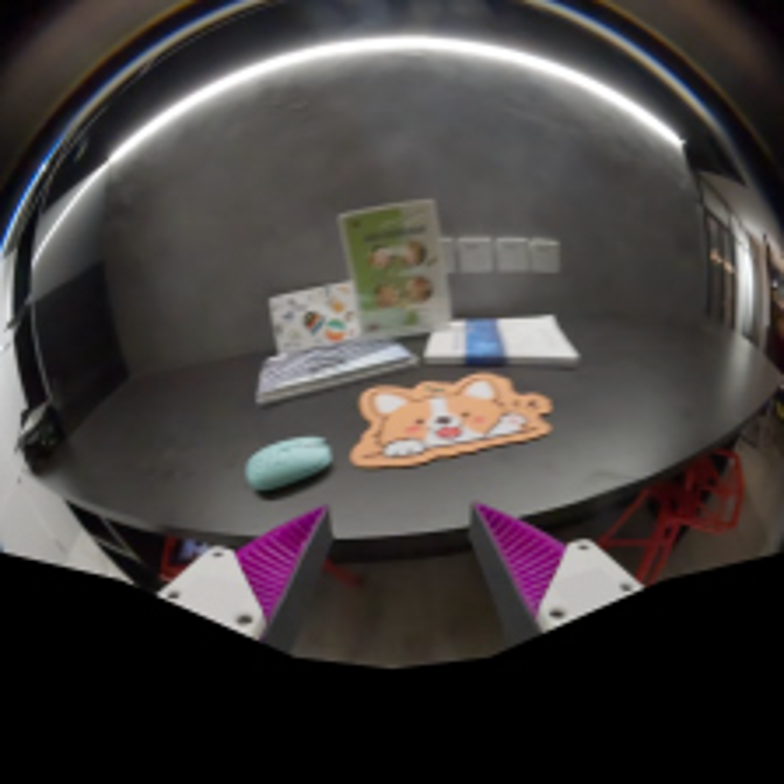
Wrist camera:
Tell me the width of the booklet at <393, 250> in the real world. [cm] 19.7 centimeters
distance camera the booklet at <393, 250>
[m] 0.627 meters
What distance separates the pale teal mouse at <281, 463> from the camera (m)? 0.313 meters
